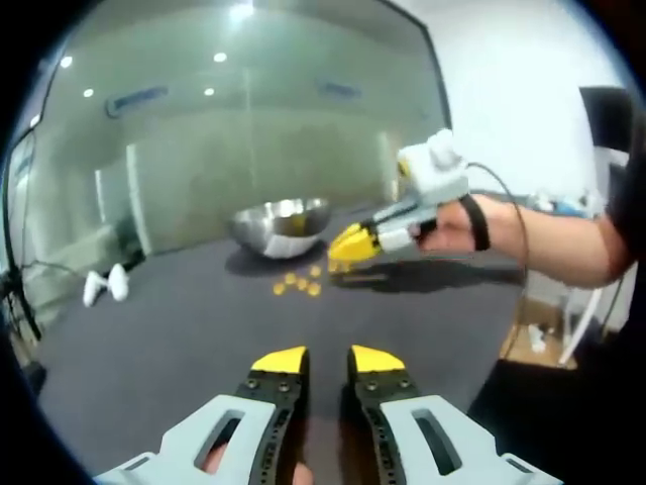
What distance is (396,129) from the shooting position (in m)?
0.960

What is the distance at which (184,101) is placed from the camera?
1.493 ft

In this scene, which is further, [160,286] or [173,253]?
[173,253]

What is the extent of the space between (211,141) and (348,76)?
2.186ft

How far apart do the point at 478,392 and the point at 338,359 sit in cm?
11.7

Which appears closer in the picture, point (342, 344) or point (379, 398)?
point (379, 398)

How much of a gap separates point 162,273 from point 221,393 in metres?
0.392

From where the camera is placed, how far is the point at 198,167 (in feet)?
1.839

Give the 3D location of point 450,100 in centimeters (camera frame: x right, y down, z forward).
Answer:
(87.8, -105.0, 110.0)

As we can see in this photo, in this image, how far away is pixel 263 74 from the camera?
569 millimetres

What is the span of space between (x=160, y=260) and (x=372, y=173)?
35.76 inches

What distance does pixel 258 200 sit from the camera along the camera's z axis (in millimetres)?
706

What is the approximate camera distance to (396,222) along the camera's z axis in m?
0.228

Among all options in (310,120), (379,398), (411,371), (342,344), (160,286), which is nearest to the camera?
(379,398)

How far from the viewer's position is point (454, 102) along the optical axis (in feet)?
3.561

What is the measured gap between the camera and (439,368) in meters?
0.129

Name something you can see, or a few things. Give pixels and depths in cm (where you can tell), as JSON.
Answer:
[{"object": "stainless steel bowl", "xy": [281, 225], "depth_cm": 30.2}, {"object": "glass wall", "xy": [251, 131]}, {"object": "dark table", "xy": [182, 344], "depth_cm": 17.2}]

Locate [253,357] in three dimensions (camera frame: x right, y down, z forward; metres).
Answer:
(-0.067, 0.099, 0.163)
